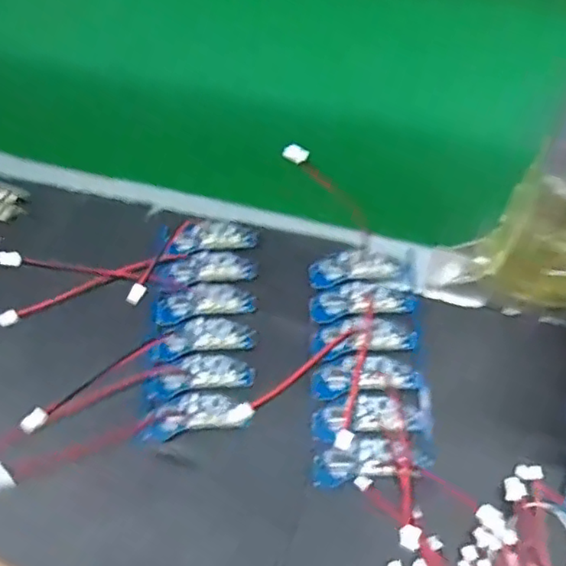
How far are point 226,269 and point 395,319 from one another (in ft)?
0.399

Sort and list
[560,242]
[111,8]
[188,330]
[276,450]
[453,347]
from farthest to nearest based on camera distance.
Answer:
[111,8] → [453,347] → [188,330] → [276,450] → [560,242]

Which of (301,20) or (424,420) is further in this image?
(301,20)

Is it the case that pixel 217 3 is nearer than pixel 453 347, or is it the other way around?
pixel 453 347

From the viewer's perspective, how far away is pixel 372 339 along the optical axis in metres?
0.383

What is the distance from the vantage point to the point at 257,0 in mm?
807

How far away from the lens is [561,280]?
1.148ft

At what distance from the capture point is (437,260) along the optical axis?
41.1 centimetres

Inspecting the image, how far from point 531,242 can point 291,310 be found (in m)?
0.160

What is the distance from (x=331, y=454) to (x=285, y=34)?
0.668 meters

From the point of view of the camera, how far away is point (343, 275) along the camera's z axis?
16.13 inches

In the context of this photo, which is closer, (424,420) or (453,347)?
(424,420)

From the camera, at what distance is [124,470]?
0.364 meters

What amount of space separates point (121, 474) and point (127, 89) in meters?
0.682

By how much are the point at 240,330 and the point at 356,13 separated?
596mm

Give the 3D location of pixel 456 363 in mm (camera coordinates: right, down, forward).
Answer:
(133, 62, 457)

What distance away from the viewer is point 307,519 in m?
0.340

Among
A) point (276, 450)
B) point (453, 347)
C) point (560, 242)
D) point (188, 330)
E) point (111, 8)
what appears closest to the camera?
point (560, 242)

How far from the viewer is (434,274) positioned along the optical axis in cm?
40.9

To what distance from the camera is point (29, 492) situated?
1.226ft

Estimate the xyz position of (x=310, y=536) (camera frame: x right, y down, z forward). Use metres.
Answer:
(0.016, 0.144, 0.337)

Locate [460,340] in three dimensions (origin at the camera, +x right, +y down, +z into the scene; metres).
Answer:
(0.136, 0.044, 0.456)

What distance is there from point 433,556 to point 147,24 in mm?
730
